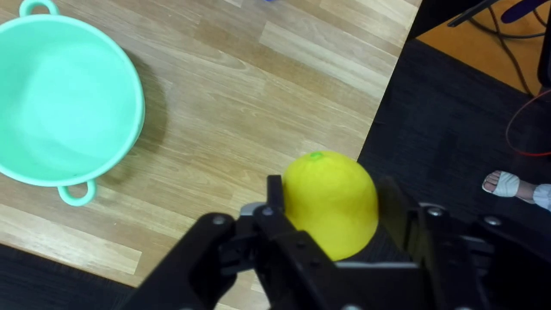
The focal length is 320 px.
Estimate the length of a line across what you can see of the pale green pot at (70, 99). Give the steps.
Actual size ≈ 17.1 cm
Edge pixels: (72, 18), (72, 205)
Size in pixels = 205 - 18 = 187 px
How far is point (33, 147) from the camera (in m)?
0.33
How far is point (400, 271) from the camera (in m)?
0.10
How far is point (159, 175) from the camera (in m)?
0.35
